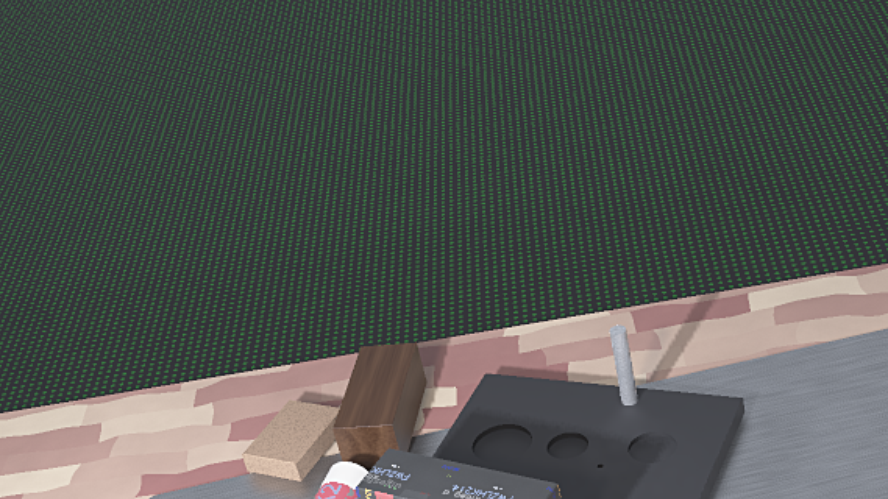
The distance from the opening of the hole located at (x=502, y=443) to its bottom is 4 millimeters.
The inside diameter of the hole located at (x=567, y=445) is 28 millimeters.
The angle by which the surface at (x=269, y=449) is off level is 1°.
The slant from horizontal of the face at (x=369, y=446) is 90°.
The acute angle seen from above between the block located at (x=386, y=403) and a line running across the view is 81°.
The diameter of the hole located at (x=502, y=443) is 42 millimeters.
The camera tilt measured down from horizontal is 30°.
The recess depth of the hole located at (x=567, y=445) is 5 millimeters.
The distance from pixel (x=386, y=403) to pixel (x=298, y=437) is 71 millimeters.
